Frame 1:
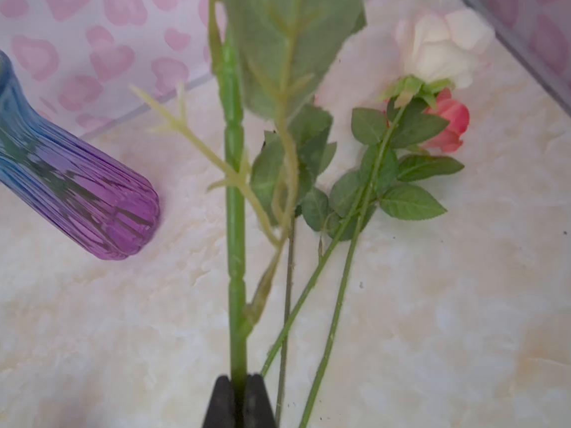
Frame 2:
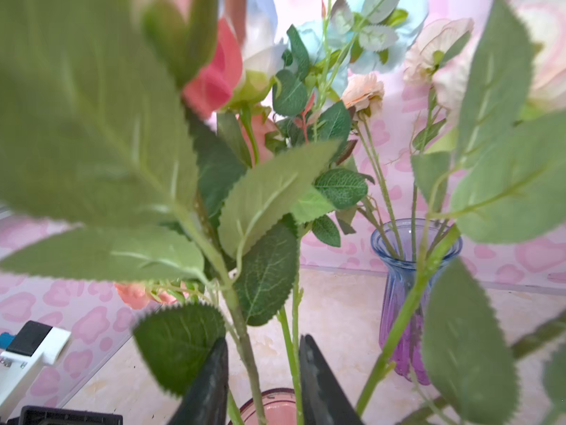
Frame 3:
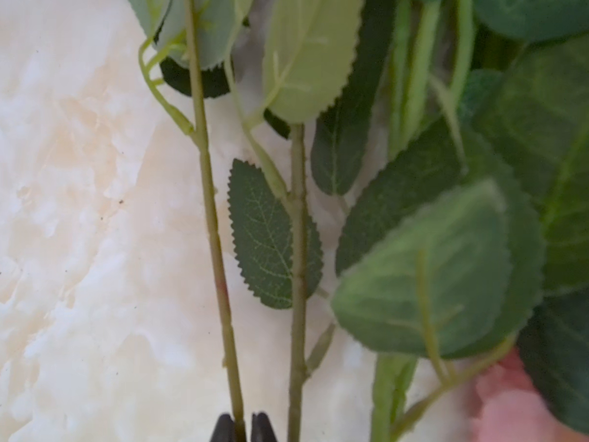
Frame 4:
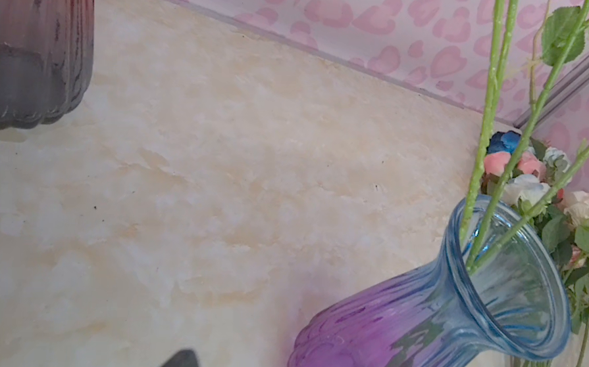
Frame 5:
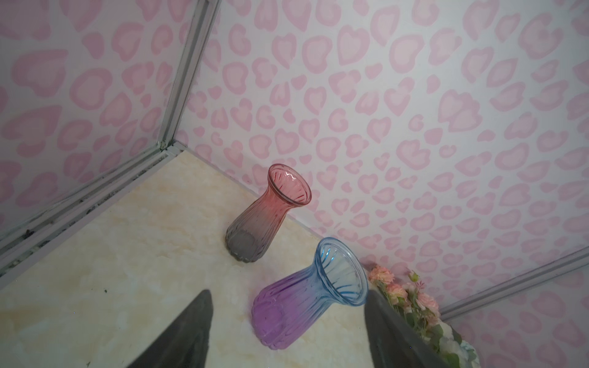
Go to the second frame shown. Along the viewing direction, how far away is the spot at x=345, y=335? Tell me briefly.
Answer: Roughly 47.6 centimeters.
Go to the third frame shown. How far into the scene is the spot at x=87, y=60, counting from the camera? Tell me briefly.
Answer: 13.9 centimeters from the camera.
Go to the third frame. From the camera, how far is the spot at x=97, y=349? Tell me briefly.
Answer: Roughly 12.9 centimeters.
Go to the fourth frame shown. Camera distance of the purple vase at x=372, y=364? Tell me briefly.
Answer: 32.5 centimeters, roughly.
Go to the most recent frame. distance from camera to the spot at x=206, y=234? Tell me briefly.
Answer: About 47.1 centimeters.
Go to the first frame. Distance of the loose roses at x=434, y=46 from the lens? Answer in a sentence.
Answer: I'd say 29.7 centimeters.
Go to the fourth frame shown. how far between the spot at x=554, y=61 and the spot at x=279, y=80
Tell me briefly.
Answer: About 40.3 centimeters apart.
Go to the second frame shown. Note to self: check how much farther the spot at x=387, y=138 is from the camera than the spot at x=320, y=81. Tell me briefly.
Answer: About 26.7 centimeters further away.
